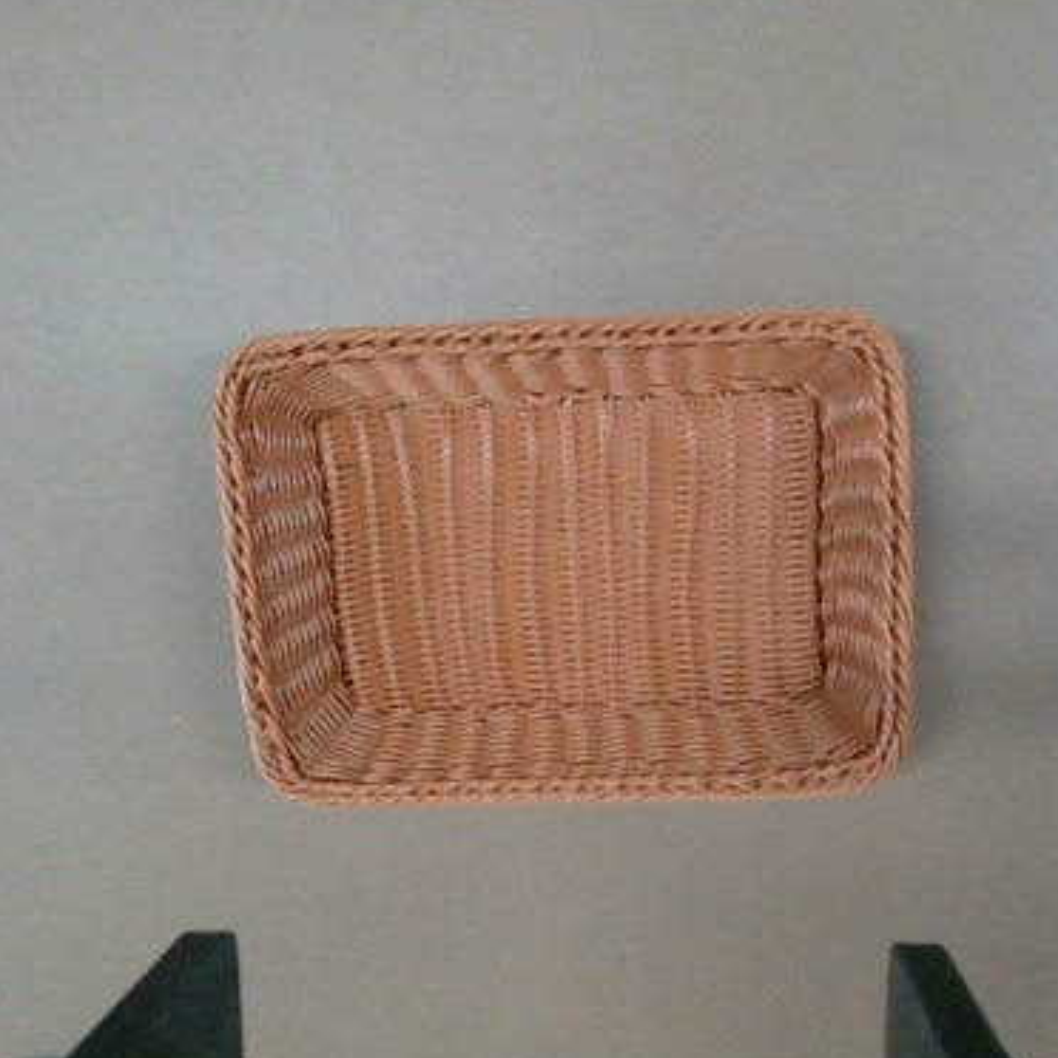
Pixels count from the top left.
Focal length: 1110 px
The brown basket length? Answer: Roughly 13.6 inches at its longest.
